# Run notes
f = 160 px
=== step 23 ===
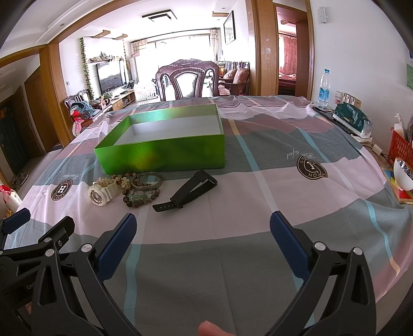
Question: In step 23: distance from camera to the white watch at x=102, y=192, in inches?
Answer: 9.4

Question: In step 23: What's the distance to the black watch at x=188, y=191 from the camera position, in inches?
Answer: 9.5

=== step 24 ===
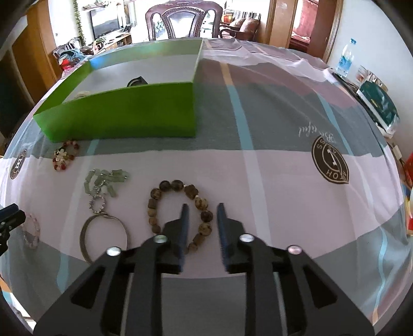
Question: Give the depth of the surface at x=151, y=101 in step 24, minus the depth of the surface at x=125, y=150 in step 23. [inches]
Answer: -5.6

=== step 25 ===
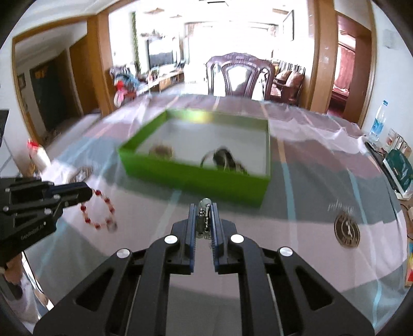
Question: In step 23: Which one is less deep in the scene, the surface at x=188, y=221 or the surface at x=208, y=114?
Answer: surface at x=188, y=221

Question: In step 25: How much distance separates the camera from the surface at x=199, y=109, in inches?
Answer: 23.2

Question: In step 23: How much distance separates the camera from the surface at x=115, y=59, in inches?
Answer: 140.5

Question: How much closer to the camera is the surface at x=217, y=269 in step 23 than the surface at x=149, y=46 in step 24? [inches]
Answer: 2.9

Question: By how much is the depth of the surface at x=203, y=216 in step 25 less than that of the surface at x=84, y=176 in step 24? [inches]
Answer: 1.9

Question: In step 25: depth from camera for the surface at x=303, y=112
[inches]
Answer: 23.3

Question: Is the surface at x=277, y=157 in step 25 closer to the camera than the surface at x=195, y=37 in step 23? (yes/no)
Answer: yes

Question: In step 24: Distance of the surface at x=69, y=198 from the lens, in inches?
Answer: 5.6

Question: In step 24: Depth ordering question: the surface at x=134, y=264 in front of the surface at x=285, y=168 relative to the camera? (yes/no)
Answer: yes

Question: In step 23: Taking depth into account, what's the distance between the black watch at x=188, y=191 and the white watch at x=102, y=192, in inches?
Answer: 6.2

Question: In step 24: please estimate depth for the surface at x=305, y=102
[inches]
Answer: 9.3

